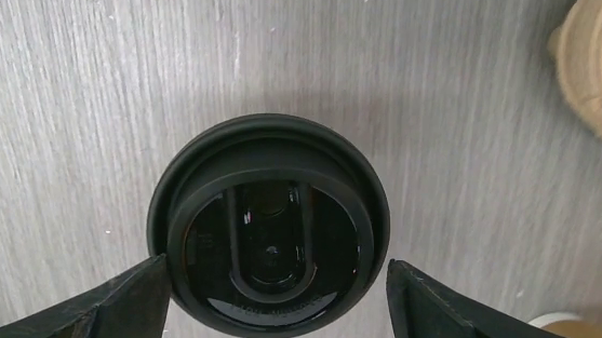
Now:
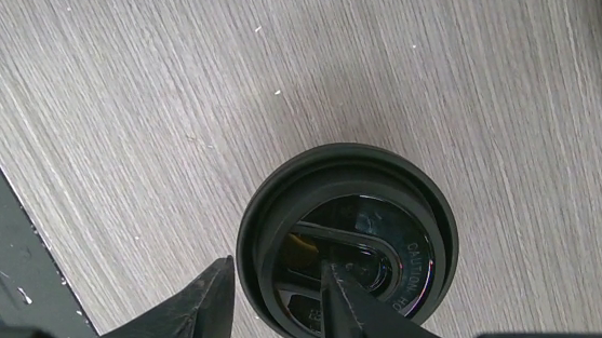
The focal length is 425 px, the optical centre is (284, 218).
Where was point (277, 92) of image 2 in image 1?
out of view
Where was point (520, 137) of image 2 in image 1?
[433, 138]
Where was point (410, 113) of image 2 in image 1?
[339, 70]
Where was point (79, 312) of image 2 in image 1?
out of view
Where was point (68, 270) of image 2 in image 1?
out of view
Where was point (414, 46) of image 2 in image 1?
[367, 0]
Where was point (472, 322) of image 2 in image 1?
hidden
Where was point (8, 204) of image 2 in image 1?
out of view
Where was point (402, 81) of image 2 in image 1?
[343, 32]
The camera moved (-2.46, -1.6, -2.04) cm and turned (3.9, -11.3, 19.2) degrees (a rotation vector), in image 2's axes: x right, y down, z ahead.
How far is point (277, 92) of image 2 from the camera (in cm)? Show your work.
Same point in image 1: out of view, so can't triangulate
Estimated depth ≈ 23.8 cm
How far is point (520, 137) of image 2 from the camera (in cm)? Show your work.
Same point in image 1: (433, 138)
Lens distortion: small
Without the rotation = (433, 138) rotated by (-3.9, 11.3, -19.2) degrees = (497, 99)
Disparity in y = 99 - 137 = -38 px
Pixels from centre = 99 - 218 = -119 px
Depth = (focal length × move down - pixels from centre × move ahead) / disparity = (425 × (-1.6) - (-119) × (-2.04)) / (-38) = (-680 - 242.76) / (-38) = -922.76 / (-38) = 24.3 cm
